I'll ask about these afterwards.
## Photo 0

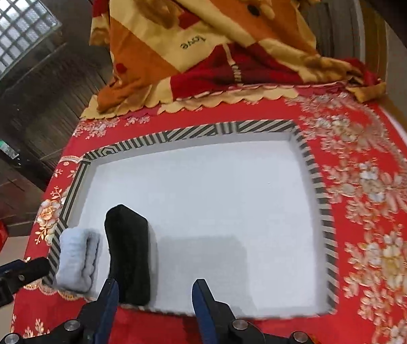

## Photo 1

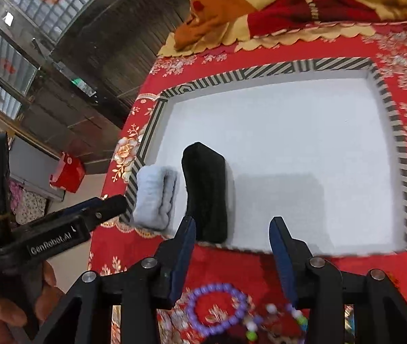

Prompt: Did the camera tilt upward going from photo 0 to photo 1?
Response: no

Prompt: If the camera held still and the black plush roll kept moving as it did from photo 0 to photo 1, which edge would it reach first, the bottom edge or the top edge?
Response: the top edge

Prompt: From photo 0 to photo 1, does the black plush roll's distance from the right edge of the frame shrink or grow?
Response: shrink

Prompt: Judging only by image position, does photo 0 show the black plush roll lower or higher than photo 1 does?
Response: lower

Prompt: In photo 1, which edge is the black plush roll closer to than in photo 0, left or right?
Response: right

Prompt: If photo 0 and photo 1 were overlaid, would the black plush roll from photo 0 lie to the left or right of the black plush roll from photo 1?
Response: left

